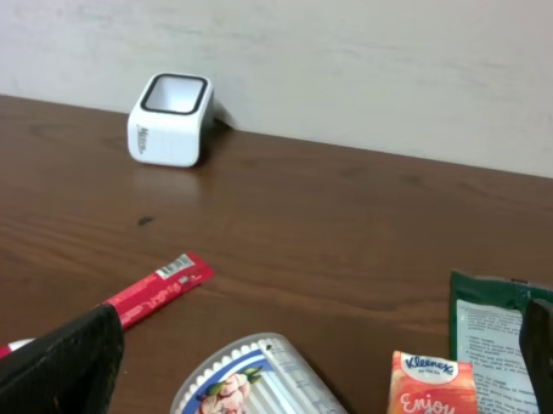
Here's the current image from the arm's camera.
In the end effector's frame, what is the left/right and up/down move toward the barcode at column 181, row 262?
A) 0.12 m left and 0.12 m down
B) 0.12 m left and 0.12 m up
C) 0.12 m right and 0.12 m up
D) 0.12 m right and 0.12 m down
A) 0.12 m left and 0.12 m down
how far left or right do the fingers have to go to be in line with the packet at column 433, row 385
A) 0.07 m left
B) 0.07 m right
B) 0.07 m right
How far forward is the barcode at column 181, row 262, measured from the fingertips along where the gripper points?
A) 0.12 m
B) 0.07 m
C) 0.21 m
C) 0.21 m
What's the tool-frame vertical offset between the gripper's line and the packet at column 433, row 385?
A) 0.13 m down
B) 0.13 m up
A) 0.13 m down
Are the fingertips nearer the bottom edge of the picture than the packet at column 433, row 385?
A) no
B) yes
A) no
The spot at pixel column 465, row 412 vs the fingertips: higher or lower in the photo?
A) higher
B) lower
B) lower
